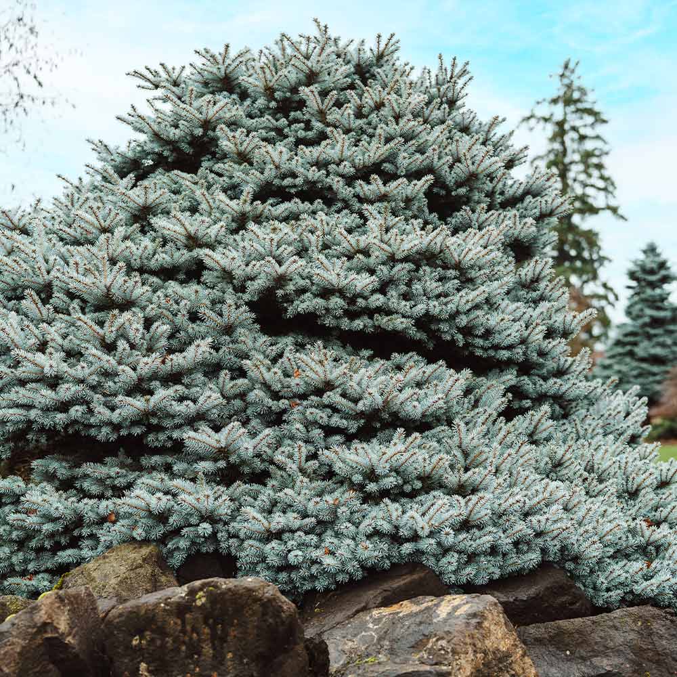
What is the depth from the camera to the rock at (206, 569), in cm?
350.2
